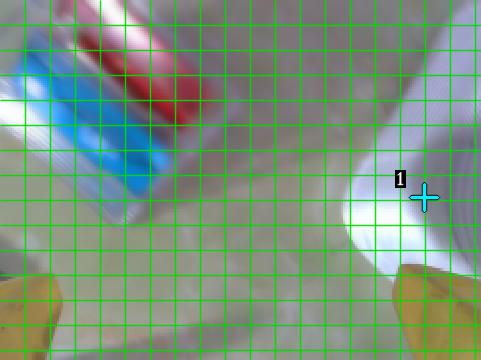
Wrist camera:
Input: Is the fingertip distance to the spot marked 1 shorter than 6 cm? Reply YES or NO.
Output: NO.
